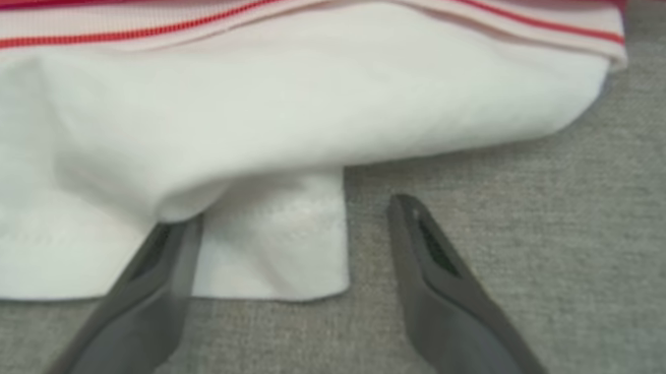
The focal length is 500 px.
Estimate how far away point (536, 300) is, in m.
0.09
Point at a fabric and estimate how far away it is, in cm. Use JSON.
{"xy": [78, 141], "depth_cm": 9.5}
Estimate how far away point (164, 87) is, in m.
0.10
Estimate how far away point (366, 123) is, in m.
0.09
